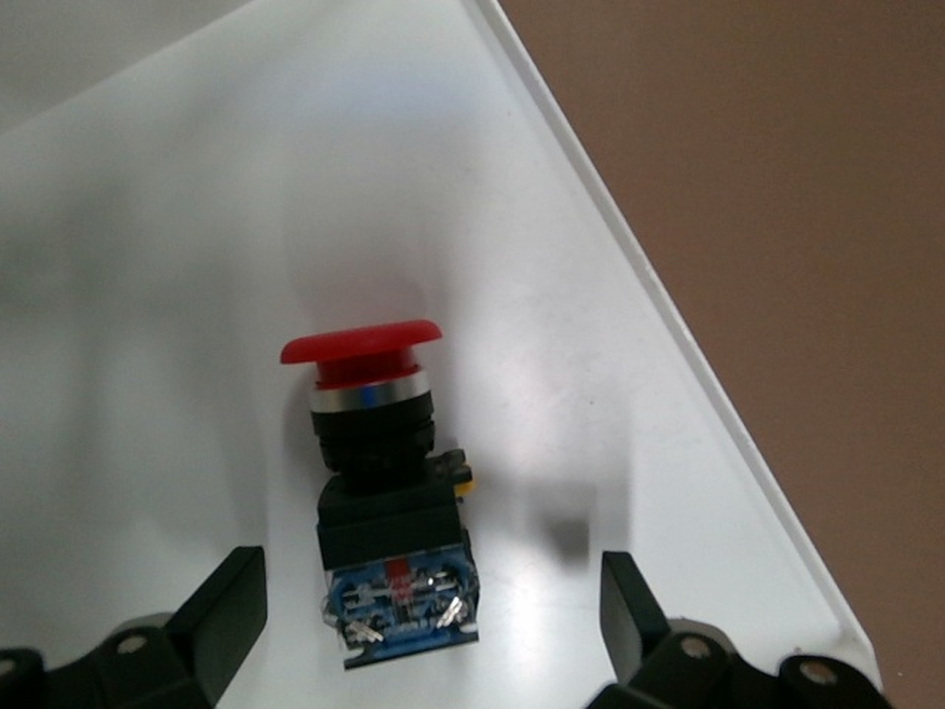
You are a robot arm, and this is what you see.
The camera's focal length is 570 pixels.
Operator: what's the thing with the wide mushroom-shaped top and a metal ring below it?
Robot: It's a red mushroom-head push button, the style used for emergency stops, with its switch body attached.
Operator: Closer to the TCP: the red-capped button seen at column 378, row 471 or the spot seen at column 177, row 220? Use a full sentence.
Robot: Comparing distances from the fingertips to the red-capped button seen at column 378, row 471 and to the spot seen at column 177, row 220, the shorter one belongs to the red-capped button.
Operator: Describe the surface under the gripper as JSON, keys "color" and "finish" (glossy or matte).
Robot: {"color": "white", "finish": "glossy"}
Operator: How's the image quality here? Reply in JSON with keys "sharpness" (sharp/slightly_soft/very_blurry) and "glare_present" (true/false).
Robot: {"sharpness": "slightly_soft", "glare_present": true}
